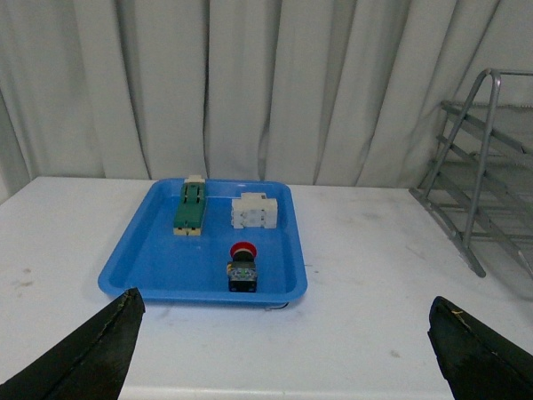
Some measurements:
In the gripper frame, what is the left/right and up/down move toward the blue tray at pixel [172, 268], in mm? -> The gripper should go 117 mm to the left and 247 mm down.
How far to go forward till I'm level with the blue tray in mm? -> I'd say 326 mm.
